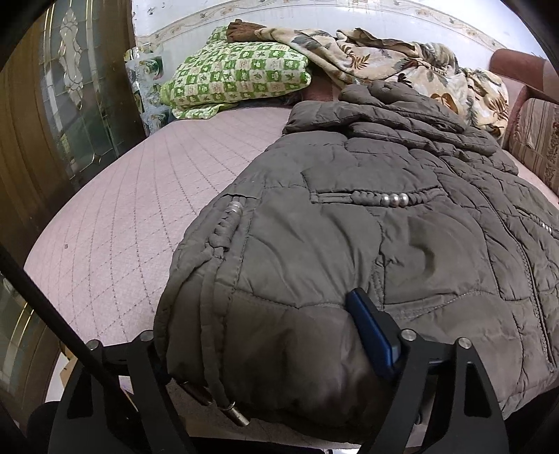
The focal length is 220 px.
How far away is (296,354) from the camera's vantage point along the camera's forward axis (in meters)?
0.078

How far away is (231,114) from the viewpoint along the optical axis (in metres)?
0.585

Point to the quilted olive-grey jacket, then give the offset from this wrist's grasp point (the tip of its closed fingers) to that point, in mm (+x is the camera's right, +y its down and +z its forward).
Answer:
(367, 244), offset (55, -28, -5)

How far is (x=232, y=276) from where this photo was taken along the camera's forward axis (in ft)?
0.337

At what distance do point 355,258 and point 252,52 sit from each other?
2.199 feet

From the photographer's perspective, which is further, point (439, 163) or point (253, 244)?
point (439, 163)

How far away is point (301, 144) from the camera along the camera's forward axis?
0.250m

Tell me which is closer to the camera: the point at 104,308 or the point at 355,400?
the point at 355,400

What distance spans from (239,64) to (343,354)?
2.313 feet

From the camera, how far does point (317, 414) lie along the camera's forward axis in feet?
0.213

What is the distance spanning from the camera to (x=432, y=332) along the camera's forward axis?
7.9 centimetres

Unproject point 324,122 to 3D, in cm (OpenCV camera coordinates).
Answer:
(6.9, -16.7, 28.7)

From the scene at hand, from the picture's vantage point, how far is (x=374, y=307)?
0.089 metres

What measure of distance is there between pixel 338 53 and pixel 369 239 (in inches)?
26.08

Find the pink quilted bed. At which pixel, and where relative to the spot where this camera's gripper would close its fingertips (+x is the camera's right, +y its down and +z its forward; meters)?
(115, 224), offset (-0.202, -0.047, 0.081)

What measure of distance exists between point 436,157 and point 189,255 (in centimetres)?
32.7

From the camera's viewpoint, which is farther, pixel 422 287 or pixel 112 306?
pixel 112 306

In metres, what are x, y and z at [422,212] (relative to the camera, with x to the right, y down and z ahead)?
(0.113, -0.017, 0.142)

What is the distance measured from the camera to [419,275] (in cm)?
10.1
